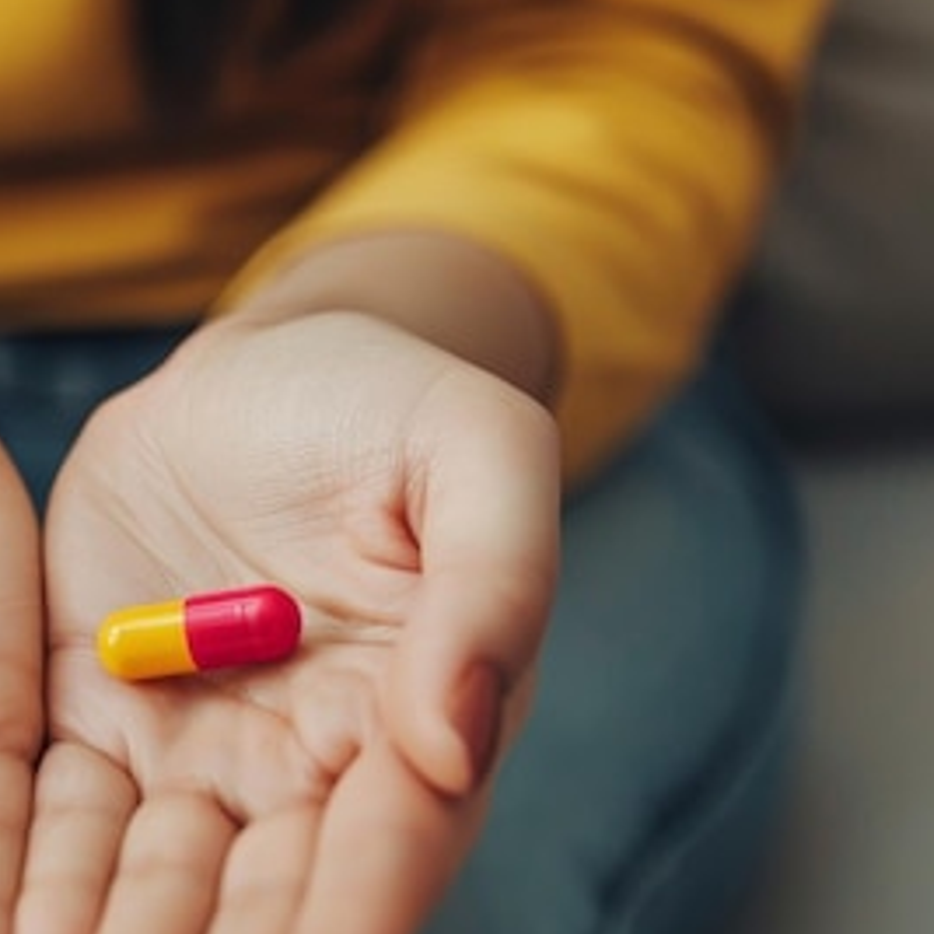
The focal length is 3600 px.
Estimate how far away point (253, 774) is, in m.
0.436
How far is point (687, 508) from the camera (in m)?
0.565
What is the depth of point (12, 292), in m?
0.559
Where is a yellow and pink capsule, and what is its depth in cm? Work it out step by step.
Position in the image: (201, 634)
Edge pixels: (99, 648), (302, 617)
Size in pixels = √((302 − 99)² + (648 − 617)²) = 205 px
Physical size ≈ 2.6 cm
Distance from the camera = focal length × physical size / size in pixels = 3600 × 2.6 / 205 = 45.7 cm
